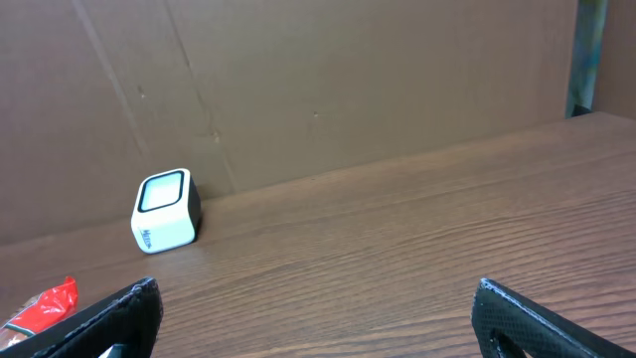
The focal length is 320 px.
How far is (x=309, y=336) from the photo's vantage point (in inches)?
12.15

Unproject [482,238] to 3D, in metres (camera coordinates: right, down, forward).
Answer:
(0.199, 0.072, 0.382)

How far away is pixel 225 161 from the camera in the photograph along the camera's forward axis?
2.108ft

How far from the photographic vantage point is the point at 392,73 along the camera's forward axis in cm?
58.6

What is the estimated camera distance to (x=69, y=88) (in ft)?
1.877

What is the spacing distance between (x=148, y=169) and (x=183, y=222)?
0.207 m

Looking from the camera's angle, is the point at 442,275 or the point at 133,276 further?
the point at 133,276

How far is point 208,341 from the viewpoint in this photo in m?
0.329

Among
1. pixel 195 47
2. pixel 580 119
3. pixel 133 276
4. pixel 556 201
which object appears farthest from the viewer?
pixel 580 119

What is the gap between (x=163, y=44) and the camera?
0.550 meters

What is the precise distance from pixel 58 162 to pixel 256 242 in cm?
46.1

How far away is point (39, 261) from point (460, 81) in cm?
84.0

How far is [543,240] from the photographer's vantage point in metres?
0.357

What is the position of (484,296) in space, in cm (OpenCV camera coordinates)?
(4.7, 3.3, 8.9)

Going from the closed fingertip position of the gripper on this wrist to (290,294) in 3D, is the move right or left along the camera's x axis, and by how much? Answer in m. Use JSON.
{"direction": "left", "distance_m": 0.028}

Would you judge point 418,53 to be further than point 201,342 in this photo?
Yes

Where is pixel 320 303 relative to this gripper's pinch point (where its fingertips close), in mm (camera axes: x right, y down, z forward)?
(6, 100, 249)

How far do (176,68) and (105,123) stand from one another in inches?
7.00

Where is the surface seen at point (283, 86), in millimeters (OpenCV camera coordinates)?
(-57, -167, 587)

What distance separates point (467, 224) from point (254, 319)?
0.283 meters

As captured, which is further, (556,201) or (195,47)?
(195,47)

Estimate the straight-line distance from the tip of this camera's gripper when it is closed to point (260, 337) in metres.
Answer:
0.263

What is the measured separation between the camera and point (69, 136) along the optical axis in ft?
1.996

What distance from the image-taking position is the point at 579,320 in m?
0.265

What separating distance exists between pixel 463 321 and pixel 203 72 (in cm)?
54.0

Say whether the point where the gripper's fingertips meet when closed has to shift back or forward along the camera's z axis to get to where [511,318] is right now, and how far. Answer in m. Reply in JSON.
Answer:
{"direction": "back", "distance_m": 0.019}

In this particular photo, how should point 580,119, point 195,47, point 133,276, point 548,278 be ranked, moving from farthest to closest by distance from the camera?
1. point 580,119
2. point 195,47
3. point 133,276
4. point 548,278
